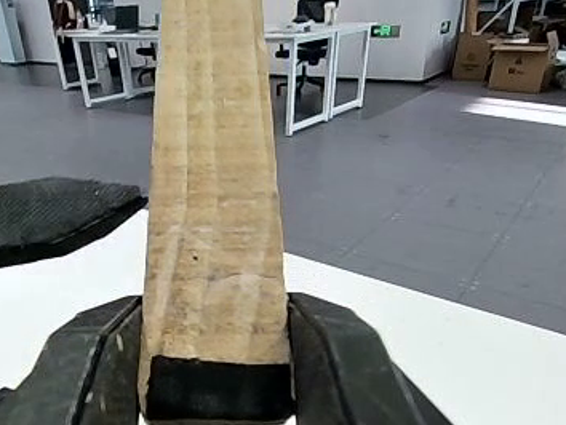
* **the point at (429,414) camera depth (centimeters):** 6.2
* **measured depth of the point at (5,366) (centimeters):** 37.4
* **closer: the point at (221,409) or the point at (464,371):** point at (221,409)
